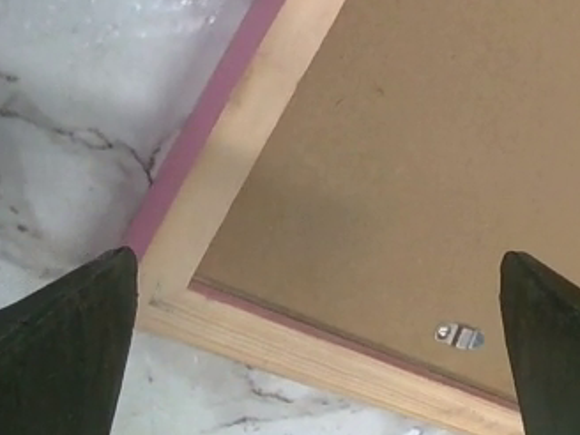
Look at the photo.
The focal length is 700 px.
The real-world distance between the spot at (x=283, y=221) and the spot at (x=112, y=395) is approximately 8.4 cm.
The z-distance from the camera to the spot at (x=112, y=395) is 13.8 cm.
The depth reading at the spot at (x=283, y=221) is 20.8 cm.
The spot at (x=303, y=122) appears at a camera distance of 20.1 cm.
